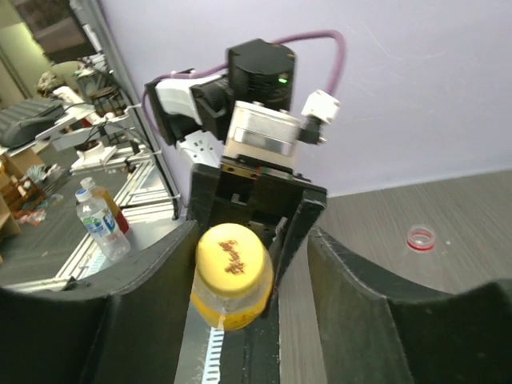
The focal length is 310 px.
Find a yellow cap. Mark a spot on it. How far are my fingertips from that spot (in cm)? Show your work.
Where the fingertips would meet: pixel (251, 229), depth: about 14.9 cm
Yellow cap: pixel (230, 252), depth: about 13.5 cm
Ahead = object depth - fingertip depth = 13.5 - 14.9 = -1.4 cm
Right of the fingertips: about -0.9 cm
Down from the fingertips: about 0.8 cm
Total distance = sqrt(ahead^2 + right^2 + down^2) = sqrt((-1.4)^2 + (-0.9)^2 + 0.8^2) = 1.8 cm
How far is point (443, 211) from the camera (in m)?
0.699
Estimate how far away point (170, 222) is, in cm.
89.4
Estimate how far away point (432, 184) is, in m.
0.783
